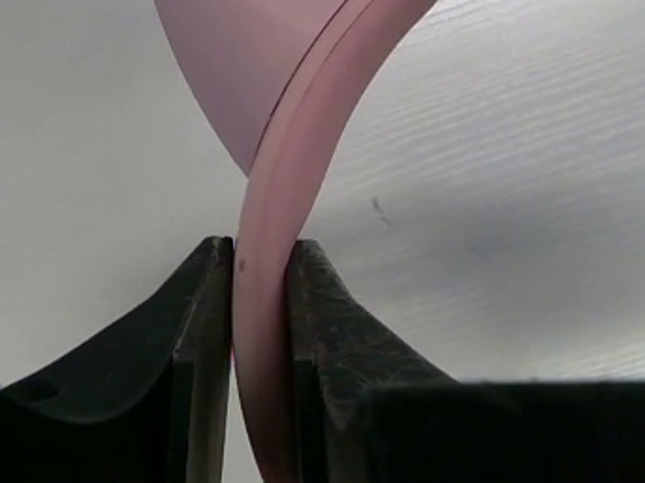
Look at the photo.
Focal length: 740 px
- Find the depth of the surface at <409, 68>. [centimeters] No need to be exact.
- The surface at <409, 68> sits about 31cm away.
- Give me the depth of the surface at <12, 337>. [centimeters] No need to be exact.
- 31cm.
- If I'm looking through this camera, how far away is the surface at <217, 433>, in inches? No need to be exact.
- Roughly 5in.
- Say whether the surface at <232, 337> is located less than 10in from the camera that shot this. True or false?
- True
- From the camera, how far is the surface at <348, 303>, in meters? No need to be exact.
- Depth: 0.11m.
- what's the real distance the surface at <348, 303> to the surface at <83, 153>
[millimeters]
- ~231mm
